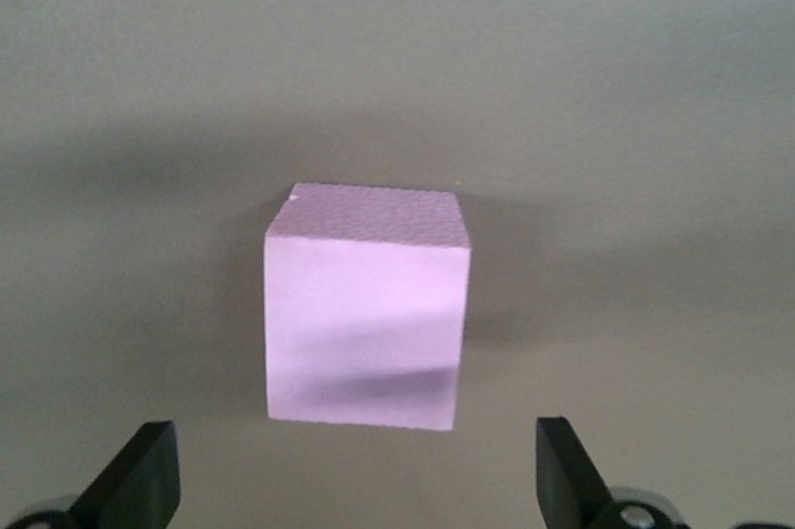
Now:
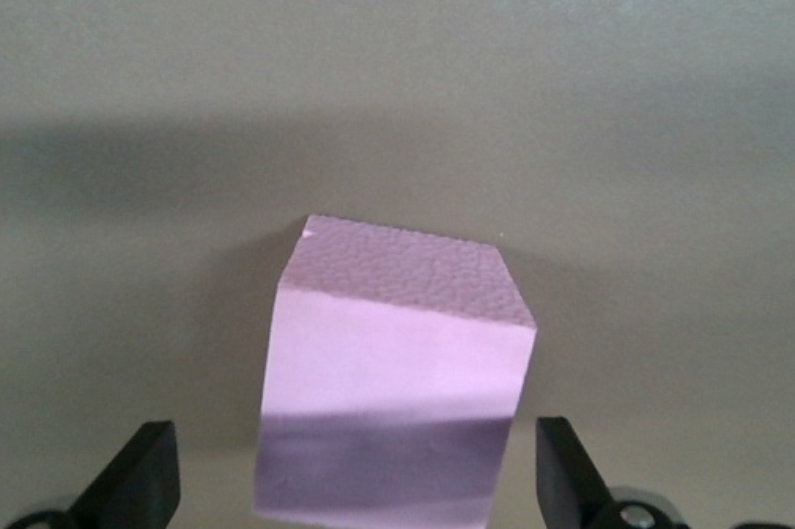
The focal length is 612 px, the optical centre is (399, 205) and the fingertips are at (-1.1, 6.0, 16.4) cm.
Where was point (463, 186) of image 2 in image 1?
[421, 146]
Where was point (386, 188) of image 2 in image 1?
[357, 154]
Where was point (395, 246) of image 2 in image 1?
[366, 200]
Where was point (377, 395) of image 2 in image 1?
[352, 314]
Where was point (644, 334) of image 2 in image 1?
[587, 255]
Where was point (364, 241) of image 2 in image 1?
[340, 199]
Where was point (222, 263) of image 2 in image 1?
[230, 231]
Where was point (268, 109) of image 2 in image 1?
[253, 100]
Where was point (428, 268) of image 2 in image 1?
[391, 213]
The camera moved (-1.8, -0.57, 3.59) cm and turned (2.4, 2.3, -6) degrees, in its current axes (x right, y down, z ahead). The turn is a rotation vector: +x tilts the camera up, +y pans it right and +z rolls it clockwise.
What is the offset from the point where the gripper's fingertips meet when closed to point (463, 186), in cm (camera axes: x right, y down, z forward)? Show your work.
In image 1: (421, 146)
Lens distortion: small
Corrected for the turn = (421, 146) rotated by (-2.4, -2.3, 6) degrees = (401, 173)
Disparity in x = 401 - 463 = -62 px
Pixels from centre = 401 - 399 = 2 px
Depth = (focal length * move right - pixels from centre * move ahead) / disparity = (612 * (-1.8) - 2 * 3.59) / (-62) = (-1101.6 - 7.18) / (-62) = -1108.78 / (-62) = 17.9 cm
Right of the camera = (x - centre x) * depth / focal length = (463 - 399) * 17.9 / 612 = 1.9 cm
Down from the camera = (y - centre y) * depth / focal length = (186 - 205) * 17.9 / 612 = -0.6 cm
From the fingertips = (right, down, depth) - fingertips = (1.9, -0.6, 17.9) - (-1.1, 6.0, 16.4) = (3.0, -6.6, 1.5) cm
If I closed now, would that point be between the fingertips? no
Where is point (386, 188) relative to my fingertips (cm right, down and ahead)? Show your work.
In image 1: (357, 154)
Lens distortion: small
Corrected for the turn = (357, 154) rotated by (-2.4, -2.3, 6) degrees = (337, 174)
Disparity in x = 337 - 386 = -49 px
Pixels from centre = 337 - 399 = -62 px
Depth = (focal length * move right - pixels from centre * move ahead) / disparity = (612 * (-1.8) - (-62) * 3.59) / (-49) = (-1101.6 - (-222.58)) / (-49) = -879.02 / (-49) = 17.9 cm
Right of the camera = (x - centre x) * depth / focal length = (386 - 399) * 17.9 / 612 = -0.4 cm
Down from the camera = (y - centre y) * depth / focal length = (188 - 205) * 17.9 / 612 = -0.5 cm
From the fingertips = (right, down, depth) - fingertips = (-0.4, -0.5, 17.9) - (-1.1, 6.0, 16.4) = (0.7, -6.5, 1.5) cm
If I closed now, would that point be between the fingertips? no
